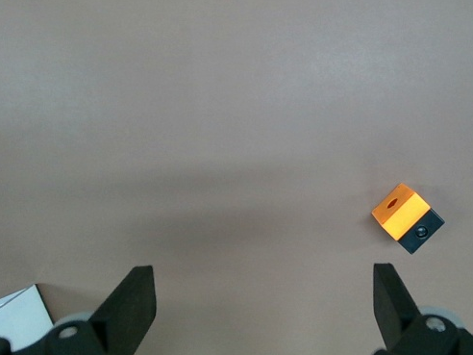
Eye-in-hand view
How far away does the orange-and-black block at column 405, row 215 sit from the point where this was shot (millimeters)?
552
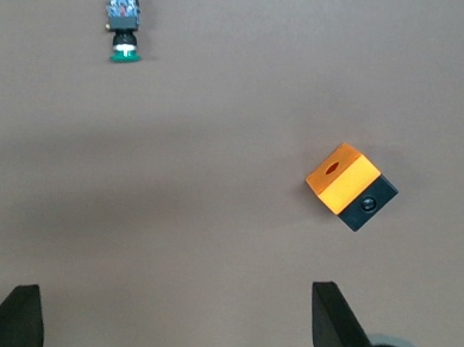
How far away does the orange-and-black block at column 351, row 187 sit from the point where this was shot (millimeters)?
537
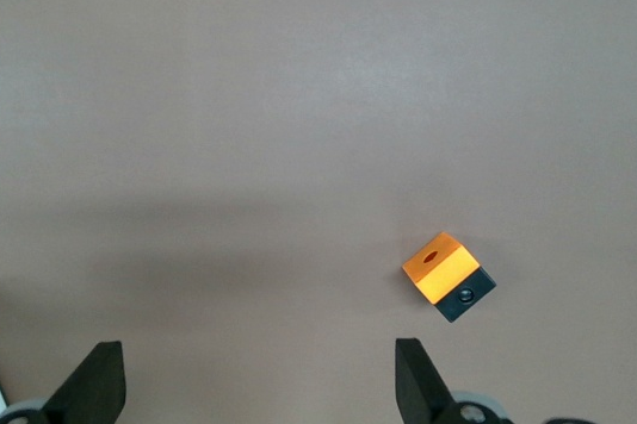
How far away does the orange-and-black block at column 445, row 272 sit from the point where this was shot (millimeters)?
536
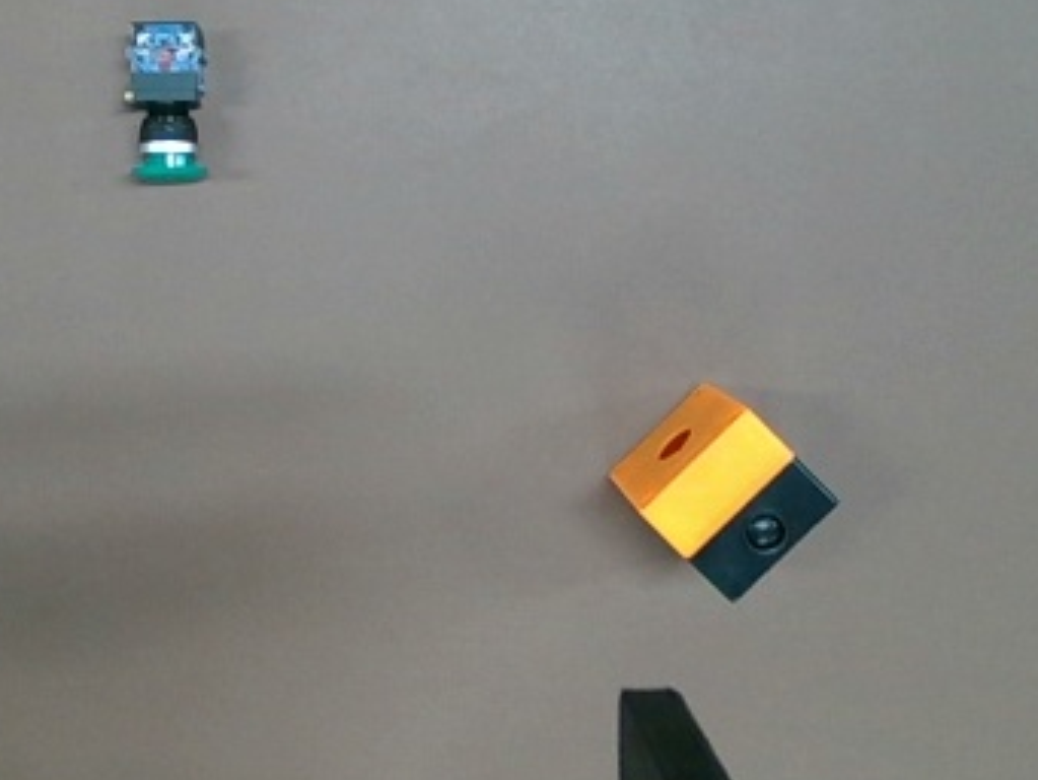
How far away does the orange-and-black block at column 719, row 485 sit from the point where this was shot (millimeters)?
558
